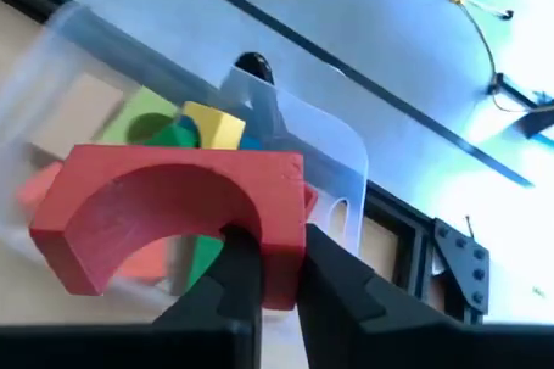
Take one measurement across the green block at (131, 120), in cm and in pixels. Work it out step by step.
Physical size ≈ 2.4 cm
Edge pixels: (120, 111), (151, 135)
Apparent size = √((151 - 120)² + (135 - 111)²) = 39 px
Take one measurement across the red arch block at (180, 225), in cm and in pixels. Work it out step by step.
Physical size ≈ 6.4 cm
Edge pixels: (34, 218), (304, 231)
Apparent size = √((304 - 34)² + (231 - 218)²) = 270 px
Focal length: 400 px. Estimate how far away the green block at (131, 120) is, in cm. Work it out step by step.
Distance from the camera = focal length · physical size / apparent size = 400 · 2.4 / 39 = 24.6 cm
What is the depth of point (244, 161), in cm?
10.5
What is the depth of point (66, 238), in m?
0.09
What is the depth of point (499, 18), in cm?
257.6
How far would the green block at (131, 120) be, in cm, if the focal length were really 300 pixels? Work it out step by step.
Distance from the camera = focal length · physical size / apparent size = 300 · 2.4 / 39 = 18.5 cm
